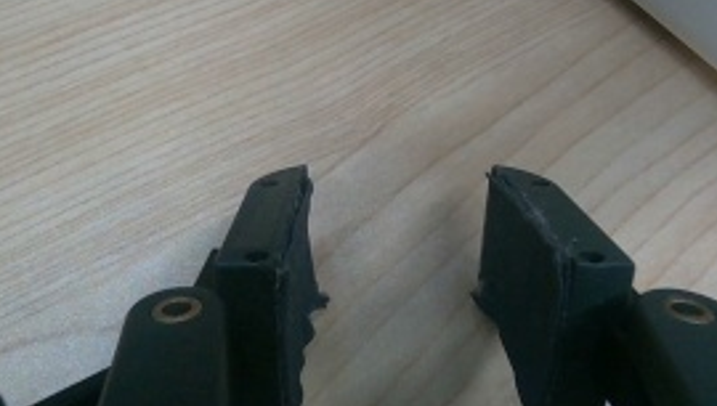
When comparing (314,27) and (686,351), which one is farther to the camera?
(314,27)

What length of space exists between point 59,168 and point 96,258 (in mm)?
24

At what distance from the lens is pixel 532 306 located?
0.259ft

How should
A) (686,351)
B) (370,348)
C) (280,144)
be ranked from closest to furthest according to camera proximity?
(686,351) < (370,348) < (280,144)

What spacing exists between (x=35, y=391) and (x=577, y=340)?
0.089 meters

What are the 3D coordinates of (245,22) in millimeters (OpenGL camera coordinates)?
(-28, 44, -140)

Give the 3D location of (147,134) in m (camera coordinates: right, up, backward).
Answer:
(-0.046, 0.015, -0.124)

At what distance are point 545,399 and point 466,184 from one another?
0.054m

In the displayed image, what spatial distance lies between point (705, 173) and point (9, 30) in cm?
16.3

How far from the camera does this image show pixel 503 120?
0.129 meters

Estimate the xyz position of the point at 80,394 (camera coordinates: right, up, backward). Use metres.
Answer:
(-0.032, -0.022, -0.066)

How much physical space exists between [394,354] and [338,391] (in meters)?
0.012

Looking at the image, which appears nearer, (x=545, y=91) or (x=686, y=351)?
(x=686, y=351)

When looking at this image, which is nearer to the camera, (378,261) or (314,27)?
(378,261)

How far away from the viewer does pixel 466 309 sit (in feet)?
0.354

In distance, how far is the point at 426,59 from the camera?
137mm

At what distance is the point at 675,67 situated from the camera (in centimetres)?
13.8

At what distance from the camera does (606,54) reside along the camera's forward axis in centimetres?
13.9

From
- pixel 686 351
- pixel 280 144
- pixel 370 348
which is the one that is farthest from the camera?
pixel 280 144

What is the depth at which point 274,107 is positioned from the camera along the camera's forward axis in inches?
5.07

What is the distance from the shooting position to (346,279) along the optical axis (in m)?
0.110

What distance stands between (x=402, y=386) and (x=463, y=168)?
47 millimetres

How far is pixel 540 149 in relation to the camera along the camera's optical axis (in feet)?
0.412
